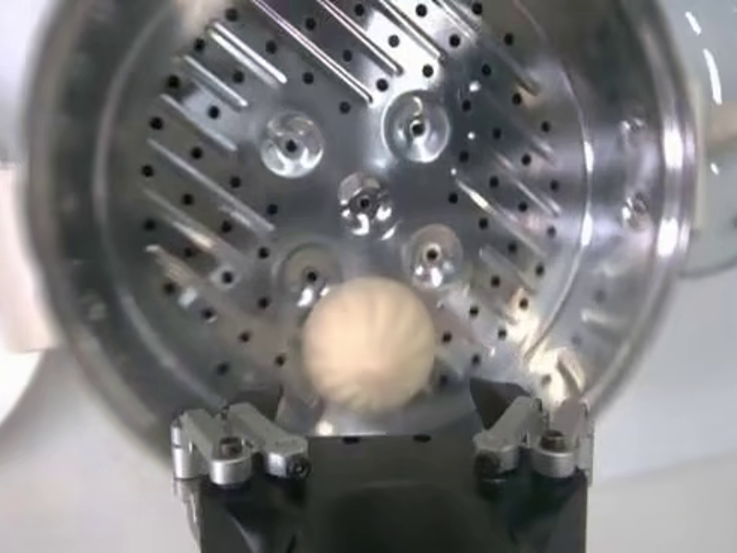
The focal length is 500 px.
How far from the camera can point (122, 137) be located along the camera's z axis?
0.252 metres

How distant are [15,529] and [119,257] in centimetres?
32.9

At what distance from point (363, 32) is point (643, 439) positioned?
498 mm

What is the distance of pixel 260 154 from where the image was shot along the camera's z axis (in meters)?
0.271

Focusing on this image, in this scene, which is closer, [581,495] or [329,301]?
[581,495]

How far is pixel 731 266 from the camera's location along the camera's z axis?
510 millimetres

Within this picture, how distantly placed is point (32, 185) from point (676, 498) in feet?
2.155

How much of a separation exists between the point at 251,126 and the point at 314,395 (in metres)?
0.159

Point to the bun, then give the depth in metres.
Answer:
(366, 349), 0.252 metres

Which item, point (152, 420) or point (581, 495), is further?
point (152, 420)

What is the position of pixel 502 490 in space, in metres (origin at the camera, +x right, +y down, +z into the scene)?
(0.037, 0.060, 0.137)

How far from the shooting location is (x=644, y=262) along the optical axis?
0.840 ft

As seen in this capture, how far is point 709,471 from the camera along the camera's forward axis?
0.550 meters

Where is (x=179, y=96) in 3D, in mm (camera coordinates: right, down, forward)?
(-99, -94, 259)

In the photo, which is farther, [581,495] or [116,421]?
[116,421]

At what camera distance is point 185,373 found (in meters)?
0.270

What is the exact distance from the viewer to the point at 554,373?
0.925ft

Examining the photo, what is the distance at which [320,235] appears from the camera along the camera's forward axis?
28.5 cm
